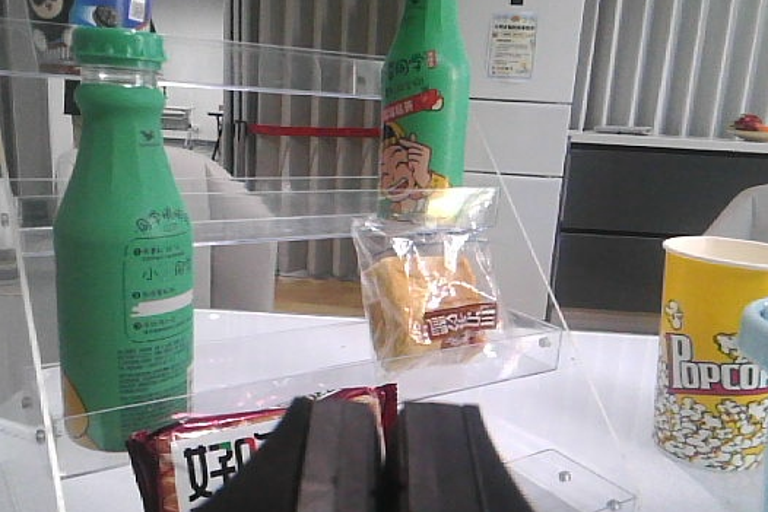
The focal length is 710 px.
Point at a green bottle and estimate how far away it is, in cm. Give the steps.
Pixel: (124, 242)
Edges: (123, 29), (123, 448)
Apparent size = 448 − 29 = 419 px
Physical size ≈ 19.7 cm
Depth = focal length × physical size / apparent size = 710 × 19.7 / 419 = 33.4 cm
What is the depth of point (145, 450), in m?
0.33
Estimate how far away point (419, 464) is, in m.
0.10
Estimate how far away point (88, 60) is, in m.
0.32
